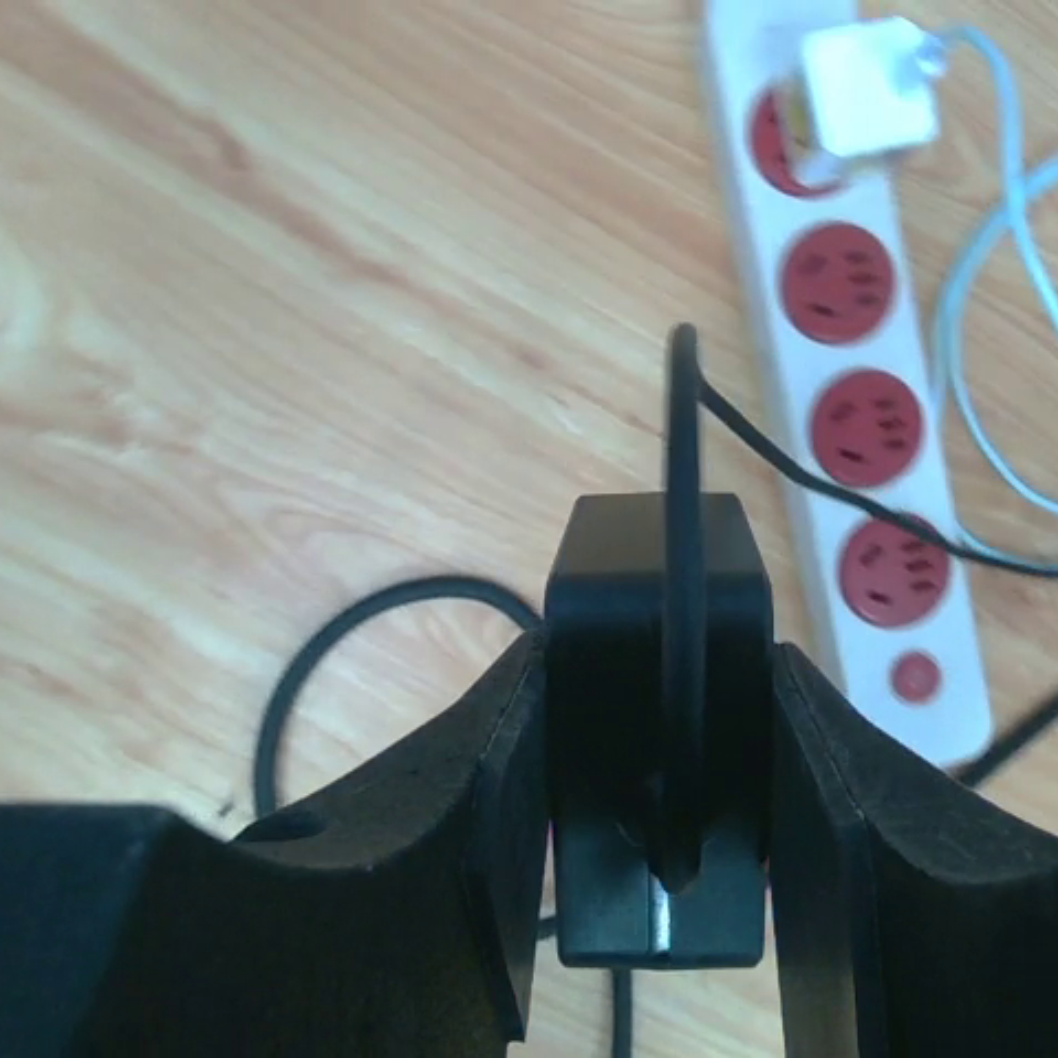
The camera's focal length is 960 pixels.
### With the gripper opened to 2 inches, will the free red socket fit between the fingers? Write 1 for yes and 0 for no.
1

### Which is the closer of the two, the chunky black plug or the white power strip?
The chunky black plug

